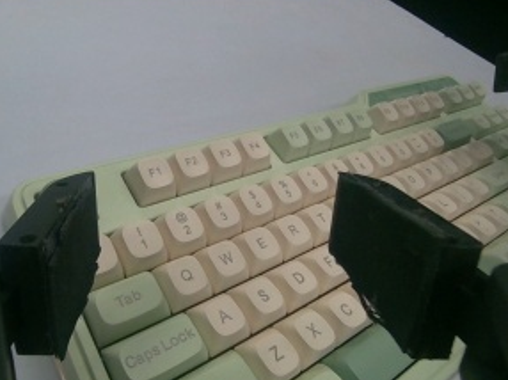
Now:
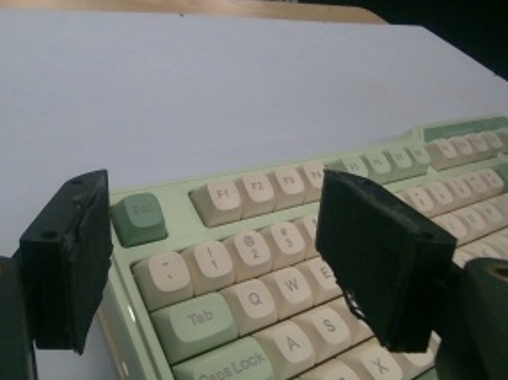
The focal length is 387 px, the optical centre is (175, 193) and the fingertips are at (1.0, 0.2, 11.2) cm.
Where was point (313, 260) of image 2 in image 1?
[250, 231]
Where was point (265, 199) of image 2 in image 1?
[200, 174]
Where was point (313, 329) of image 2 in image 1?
[247, 300]
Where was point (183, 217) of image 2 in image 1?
[115, 198]
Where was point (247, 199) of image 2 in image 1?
[181, 175]
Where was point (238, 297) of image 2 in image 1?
[169, 275]
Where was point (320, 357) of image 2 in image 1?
[255, 328]
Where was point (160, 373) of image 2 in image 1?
[88, 358]
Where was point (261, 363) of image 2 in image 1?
[191, 338]
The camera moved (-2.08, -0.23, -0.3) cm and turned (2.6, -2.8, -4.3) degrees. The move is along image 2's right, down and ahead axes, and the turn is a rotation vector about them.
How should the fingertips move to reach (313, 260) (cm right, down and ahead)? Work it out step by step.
Match in image 1: (250, 231)
Lens distortion: small
Corrected for the turn = (250, 231) rotated by (-2.6, 2.8, 4.3) degrees = (267, 256)
Parallax in x = 267 - 313 = -46 px
Pixels from centre = 267 - 175 = 92 px
Depth = (focal length · move right - pixels from centre · move ahead) / parallax = (387 · (-2.08) - 92 · (-0.3)) / (-46) = (-804.96 - (-27.6)) / (-46) = -777.36 / (-46) = 16.9 cm
Right of the camera = (x - centre x) · depth / focal length = (313 - 175) · 16.9 / 387 = 6.0 cm
Down from the camera = (y - centre y) · depth / focal length = (260 - 193) · 16.9 / 387 = 2.9 cm
From the fingertips = (right, down, depth) - fingertips = (6.0, 2.9, 16.9) - (1.0, 0.2, 11.2) = (5.0, 2.7, 5.7) cm
Between the fingers? no
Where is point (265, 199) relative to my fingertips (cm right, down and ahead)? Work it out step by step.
Match in image 1: (200, 174)
Lens distortion: small
Corrected for the turn = (200, 174) rotated by (-2.6, 2.8, 4.3) degrees = (220, 194)
Parallax in x = 220 - 265 = -45 px
Pixels from centre = 220 - 175 = 45 px
Depth = (focal length · move right - pixels from centre · move ahead) / parallax = (387 · (-2.08) - 45 · (-0.3)) / (-45) = (-804.96 - (-13.5)) / (-45) = -791.46 / (-45) = 17.6 cm
Right of the camera = (x - centre x) · depth / focal length = (265 - 175) · 17.6 / 387 = 4.1 cm
Down from the camera = (y - centre y) · depth / focal length = (199 - 193) · 17.6 / 387 = 0.3 cm
From the fingertips = (right, down, depth) - fingertips = (4.1, 0.3, 17.6) - (1.0, 0.2, 11.2) = (3.1, 0.1, 6.4) cm
Between the fingers? no
